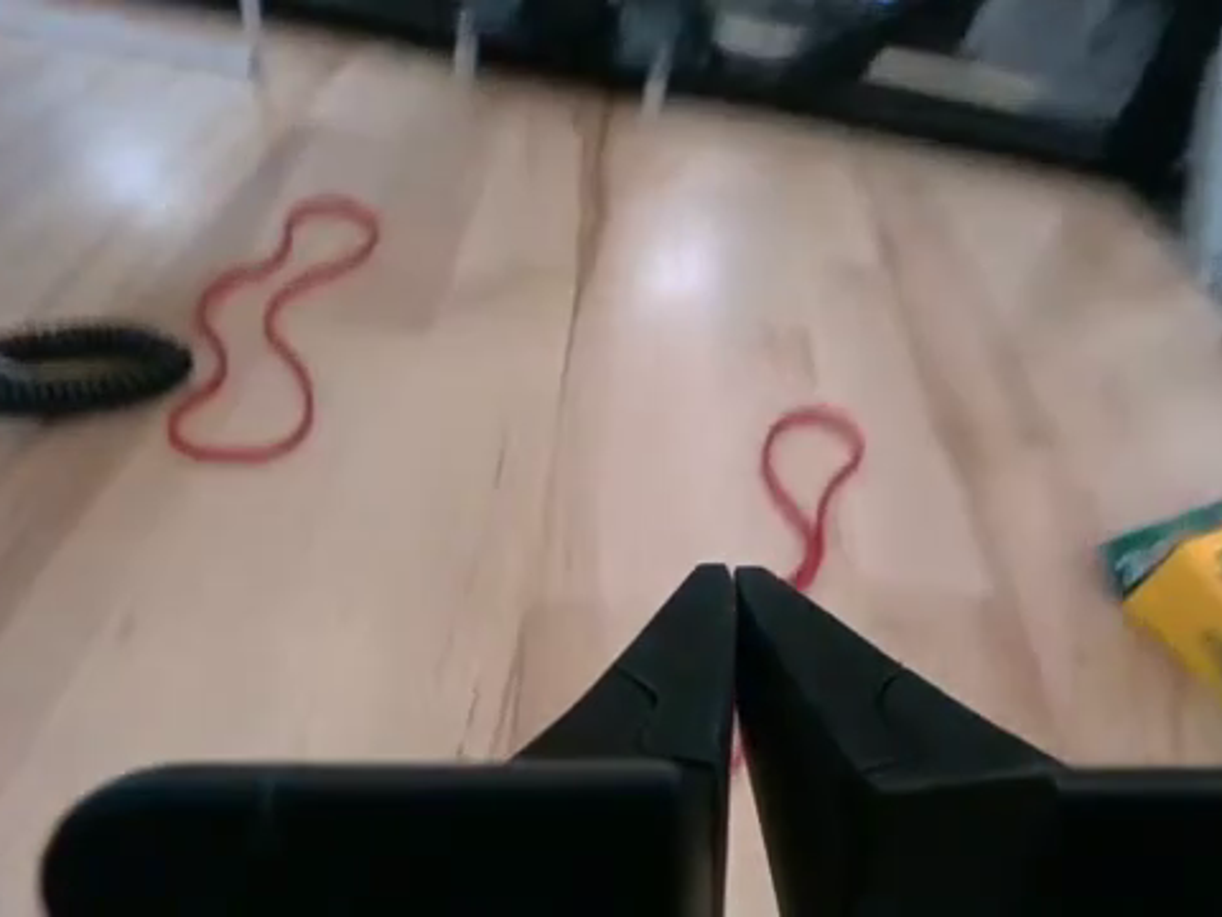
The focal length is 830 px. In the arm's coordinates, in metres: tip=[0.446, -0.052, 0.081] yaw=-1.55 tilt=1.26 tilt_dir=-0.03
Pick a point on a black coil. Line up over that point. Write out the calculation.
Black coil: pixel (39, 373)
Where the gripper would land: (648, 900)
Error right in the image ≈ -0.171 m
Error up in the image ≈ 0.115 m
Image right, in the arm's axes = (cos(yaw), sin(yaw)) = (cos(-1.55), sin(-1.55)) = (0.021, -1.000)
Image up, in the arm's axes = (-sin(yaw), cos(yaw)) = (1.000, 0.021)
Move = error right * image right + error up * image up = -0.171 * (0.021, -1.000) + 0.115 * (1.000, 0.021) = (0.111, 0.173) m
Target = tip + move = (0.446, -0.052) + (0.111, 0.173) = (0.557, 0.121) m
Length of the move = sqrt(0.111^2 + 0.173^2) = 0.206 m
Lined up before the move (within 0.02 m)? 0.206 >= 0.02, so no
